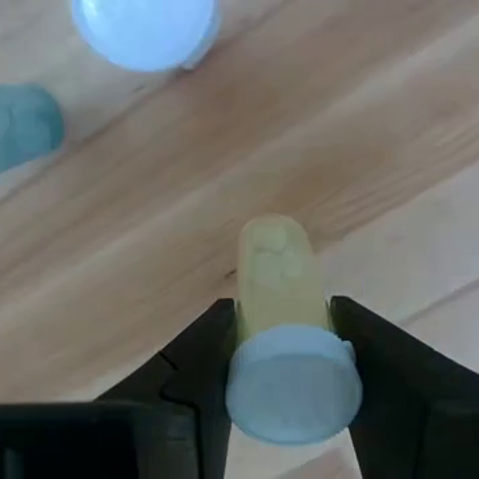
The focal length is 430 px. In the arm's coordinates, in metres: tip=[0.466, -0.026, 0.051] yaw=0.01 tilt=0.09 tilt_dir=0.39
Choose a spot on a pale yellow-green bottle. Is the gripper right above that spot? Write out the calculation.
Pale yellow-green bottle: pixel (294, 383)
Spot straight below the gripper: (281, 319)
Error right in the picture ≈ -0.003 m
Error up in the picture ≈ 0.004 m
Picture right, in the arm's axes = (cos(yaw), sin(yaw)) = (cos(0.01), sin(0.01)) = (1.000, 0.010)
Picture up, in the arm's axes = (-sin(yaw), cos(yaw)) = (-0.010, 1.000)
Move = error right * picture right + error up * picture up = -0.003 * (1.000, 0.010) + 0.004 * (-0.010, 1.000) = (-0.003, 0.004) m
Goal = tip + move = (0.466, -0.026) + (-0.003, 0.004) = (0.463, -0.022) m
Length of the move = sqrt((-0.003)^2 + 0.004^2) = 0.005 m
Lined up (within 0.02 m)? 0.005 < 0.02, so yes
